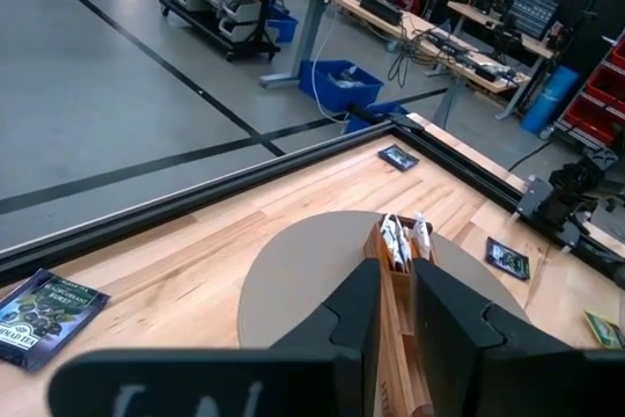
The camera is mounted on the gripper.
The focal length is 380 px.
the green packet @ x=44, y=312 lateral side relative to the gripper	Left.
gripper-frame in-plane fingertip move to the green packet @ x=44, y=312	27 centimeters left / 13 centimeters down.
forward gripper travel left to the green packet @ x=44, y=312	16 centimeters.
